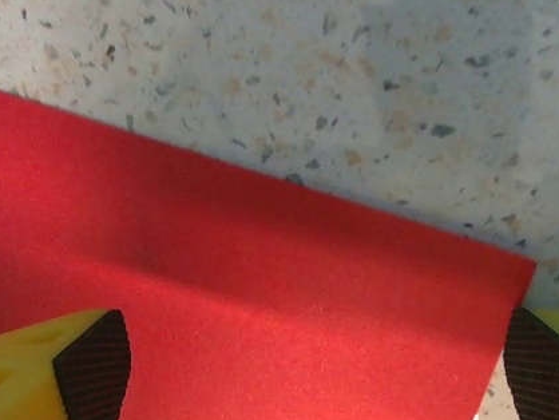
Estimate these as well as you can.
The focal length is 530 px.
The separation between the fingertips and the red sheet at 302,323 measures 10 millimetres.
